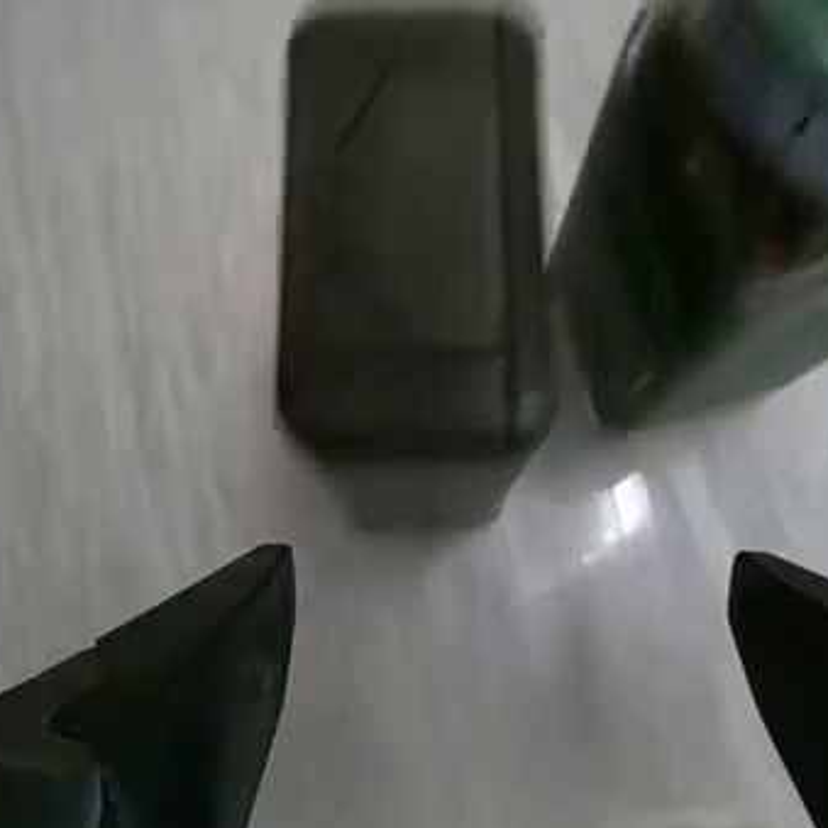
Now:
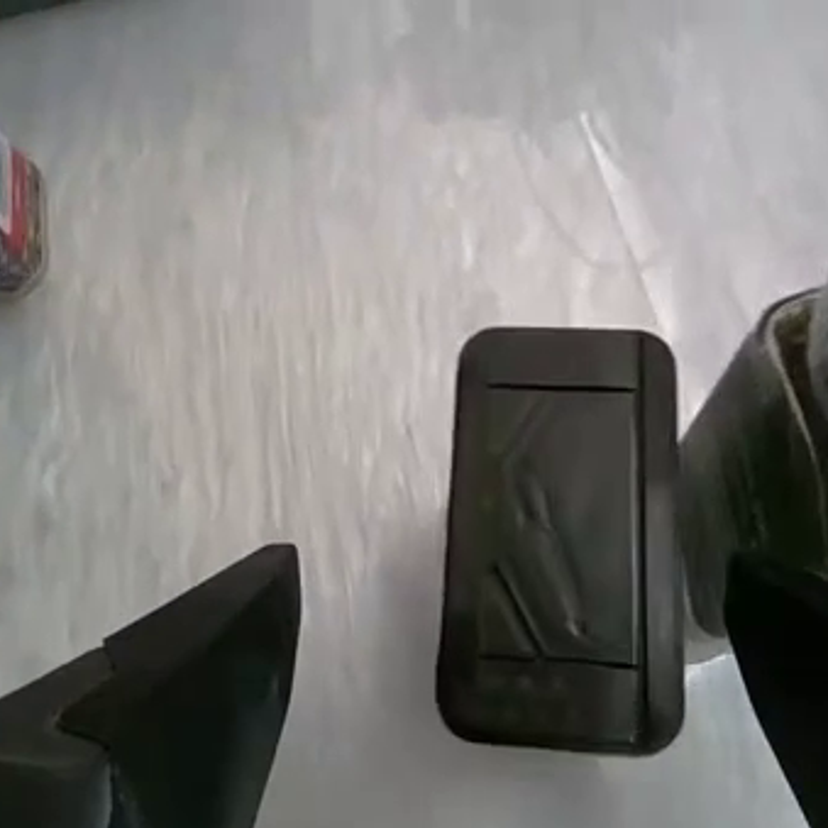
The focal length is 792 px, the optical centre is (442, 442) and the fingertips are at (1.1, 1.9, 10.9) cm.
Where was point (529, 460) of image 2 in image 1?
[371, 156]
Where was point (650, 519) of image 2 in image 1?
[517, 205]
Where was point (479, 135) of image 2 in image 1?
out of view
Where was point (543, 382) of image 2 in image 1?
[385, 75]
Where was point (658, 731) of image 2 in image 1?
[526, 431]
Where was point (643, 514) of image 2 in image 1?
[506, 202]
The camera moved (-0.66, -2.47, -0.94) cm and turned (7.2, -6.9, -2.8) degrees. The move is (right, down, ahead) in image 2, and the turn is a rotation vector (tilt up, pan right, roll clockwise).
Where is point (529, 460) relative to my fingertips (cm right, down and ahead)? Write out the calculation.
Same point in image 1: (371, 156)
Lens distortion: small
Without the rotation = (371, 156) rotated by (-7.2, 6.9, 2.8) degrees = (479, 264)
Parallax in y = 264 - 460 = -196 px
Pixels from centre = 264 - 442 = -178 px
Depth = (focal length * move down - pixels from centre * move ahead) / parallax = (792 * (-2.47) - (-178) * (-0.94)) / (-196) = (-1956.24 - 167.32) / (-196) = -2123.56 / (-196) = 10.8 cm
Right of the camera = (x - centre x) * depth / focal length = (529 - 442) * 10.8 / 792 = 1.2 cm
Down from the camera = (y - centre y) * depth / focal length = (460 - 442) * 10.8 / 792 = 0.2 cm
Offset = (right, down, depth) - fingertips = (1.2, 0.2, 10.8) - (1.1, 1.9, 10.9) = (0.1, -1.7, -0.1) cm
Between the fingers? maybe
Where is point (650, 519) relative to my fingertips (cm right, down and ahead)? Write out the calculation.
Same point in image 1: (517, 205)
Lens distortion: small
Without the rotation = (517, 205) rotated by (-7.2, 6.9, 2.8) degrees = (620, 313)
Parallax in y = 313 - 519 = -206 px
Pixels from centre = 313 - 442 = -129 px
Depth = (focal length * move down - pixels from centre * move ahead) / parallax = (792 * (-2.47) - (-129) * (-0.94)) / (-206) = (-1956.24 - 121.26) / (-206) = -2077.5 / (-206) = 10.1 cm
Right of the camera = (x - centre x) * depth / focal length = (650 - 442) * 10.1 / 792 = 2.7 cm
Down from the camera = (y - centre y) * depth / focal length = (519 - 442) * 10.1 / 792 = 1.0 cm
Offset = (right, down, depth) - fingertips = (2.7, 1.0, 10.1) - (1.1, 1.9, 10.9) = (1.6, -0.9, -0.8) cm
Between the fingers? maybe
